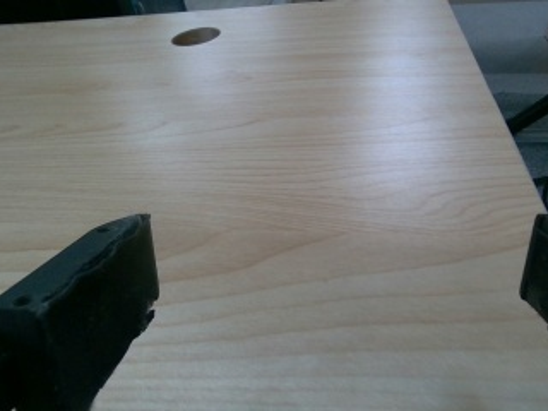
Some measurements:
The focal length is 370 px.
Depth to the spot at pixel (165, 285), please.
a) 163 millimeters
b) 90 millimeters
a
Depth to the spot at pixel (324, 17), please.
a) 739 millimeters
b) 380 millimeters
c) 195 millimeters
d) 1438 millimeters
b
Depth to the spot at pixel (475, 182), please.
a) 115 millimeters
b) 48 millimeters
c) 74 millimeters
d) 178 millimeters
d
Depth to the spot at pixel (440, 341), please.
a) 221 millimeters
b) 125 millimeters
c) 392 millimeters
b
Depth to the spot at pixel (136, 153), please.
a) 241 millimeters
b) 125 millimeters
a
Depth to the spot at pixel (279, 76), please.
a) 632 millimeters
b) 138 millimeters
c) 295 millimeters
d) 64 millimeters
c
